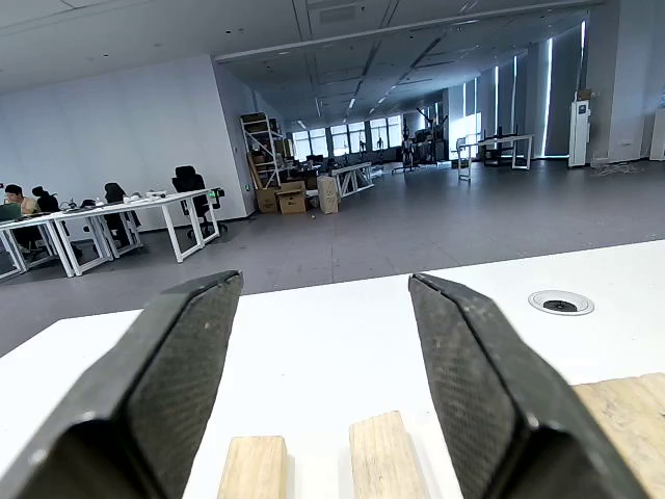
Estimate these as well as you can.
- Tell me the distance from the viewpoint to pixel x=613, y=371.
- 24.3 cm
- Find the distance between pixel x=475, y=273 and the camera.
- 44.0 cm
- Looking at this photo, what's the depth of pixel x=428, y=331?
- 8.4 cm
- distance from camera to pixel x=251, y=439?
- 20.5 cm
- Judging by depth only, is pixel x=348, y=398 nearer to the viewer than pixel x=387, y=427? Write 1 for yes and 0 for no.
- 0
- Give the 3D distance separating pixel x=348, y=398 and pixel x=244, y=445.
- 8.9 cm
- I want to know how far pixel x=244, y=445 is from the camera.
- 20.1 cm
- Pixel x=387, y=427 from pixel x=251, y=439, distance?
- 8.8 cm
